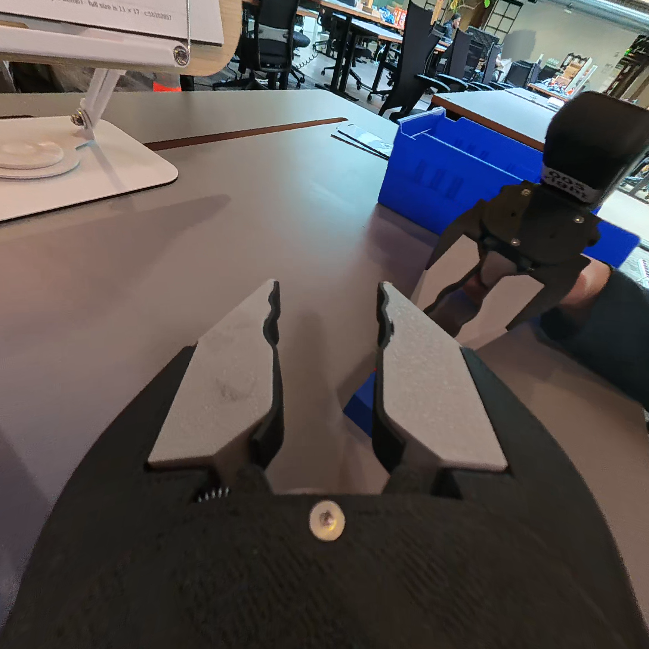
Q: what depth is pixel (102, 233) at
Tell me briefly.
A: The camera is separated from pixel (102, 233) by 250 millimeters.
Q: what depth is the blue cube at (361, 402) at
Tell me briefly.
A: The camera is separated from the blue cube at (361, 402) by 184 millimeters.
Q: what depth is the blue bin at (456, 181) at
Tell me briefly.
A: The camera is separated from the blue bin at (456, 181) by 344 millimeters.
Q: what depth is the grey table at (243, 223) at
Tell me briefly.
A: The camera is separated from the grey table at (243, 223) by 307 millimeters.
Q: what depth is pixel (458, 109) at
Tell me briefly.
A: The camera is separated from pixel (458, 109) by 1439 millimeters.
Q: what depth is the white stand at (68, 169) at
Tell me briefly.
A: The camera is separated from the white stand at (68, 169) by 279 millimeters.
